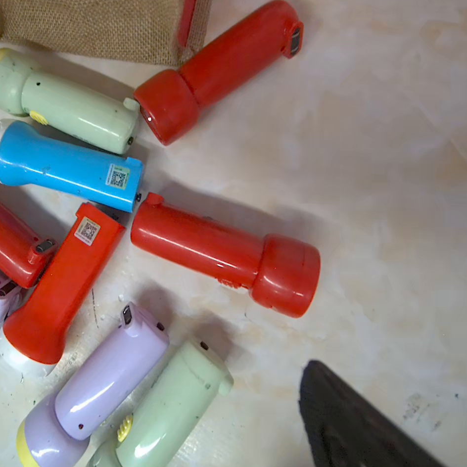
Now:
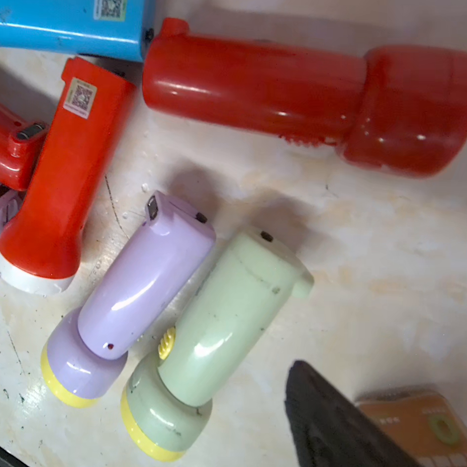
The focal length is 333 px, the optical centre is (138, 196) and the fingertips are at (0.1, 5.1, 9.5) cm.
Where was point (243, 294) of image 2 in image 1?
[186, 388]
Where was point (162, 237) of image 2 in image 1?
[132, 338]
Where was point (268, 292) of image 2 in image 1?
[202, 387]
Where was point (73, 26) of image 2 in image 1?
[90, 185]
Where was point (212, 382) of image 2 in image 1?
[158, 462]
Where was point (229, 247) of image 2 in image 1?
[178, 351]
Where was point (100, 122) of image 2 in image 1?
[98, 249]
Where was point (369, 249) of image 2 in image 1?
[272, 362]
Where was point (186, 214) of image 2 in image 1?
[150, 323]
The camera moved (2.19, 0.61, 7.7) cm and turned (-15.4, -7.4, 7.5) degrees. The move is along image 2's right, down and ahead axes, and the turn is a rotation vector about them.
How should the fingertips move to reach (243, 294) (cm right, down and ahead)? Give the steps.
Same point in image 1: (186, 388)
Lens distortion: small, but non-square pixels can throw off triangulation
Estimated depth ≈ 15.3 cm
Right of the camera ≈ 4.9 cm
Down from the camera ≈ 4.2 cm
Offset = (right, down, depth) - fingertips = (4.9, 4.2, 15.3) - (0.1, 5.1, 9.5) = (4.8, -0.9, 5.8) cm
Between the fingers? no
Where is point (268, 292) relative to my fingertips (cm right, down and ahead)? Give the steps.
Same point in image 1: (202, 387)
Lens distortion: small, but non-square pixels can throw off triangulation
Estimated depth ≈ 15.0 cm
Right of the camera ≈ 5.9 cm
Down from the camera ≈ 4.1 cm
Offset = (right, down, depth) - fingertips = (5.9, 4.1, 15.0) - (0.1, 5.1, 9.5) = (5.8, -1.0, 5.5) cm
Between the fingers? no
